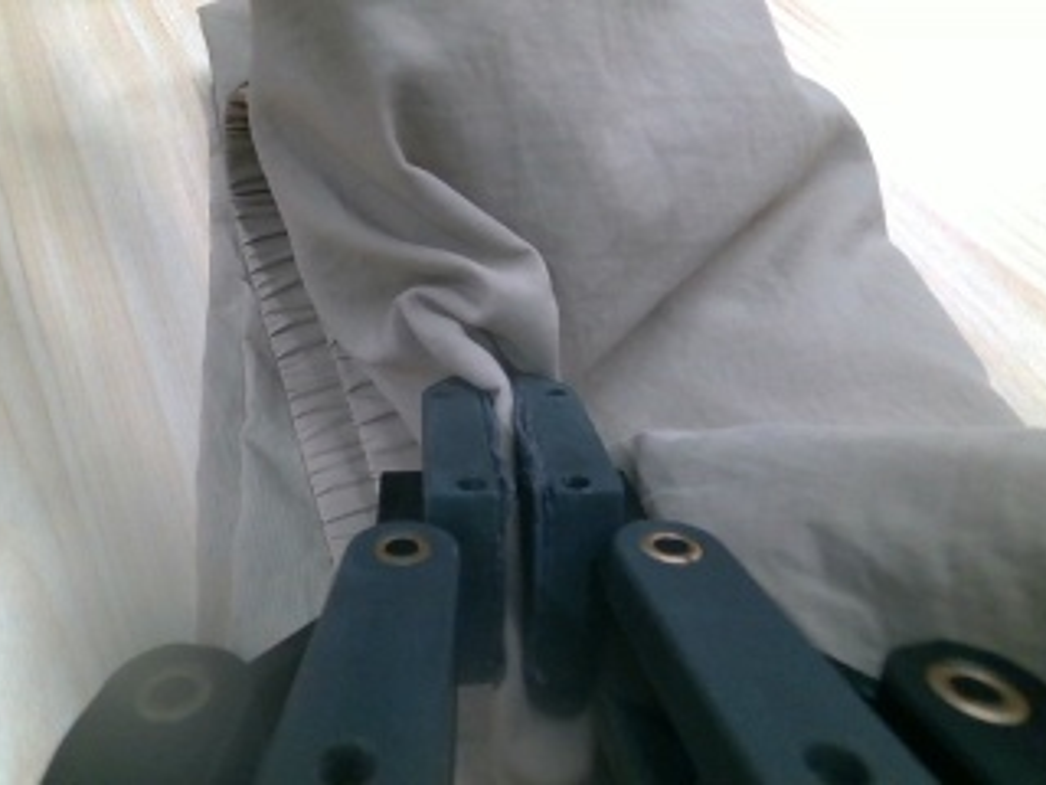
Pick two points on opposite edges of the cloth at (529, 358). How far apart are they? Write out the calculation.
Real size: about 15.9 cm
Edges: (211, 356), (976, 361)
Size in pixels = sqrt((976 - 211)^2 + (361 - 356)^2) = 765 px
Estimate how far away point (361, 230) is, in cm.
13.2
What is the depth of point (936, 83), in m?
0.19
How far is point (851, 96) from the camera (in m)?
0.19
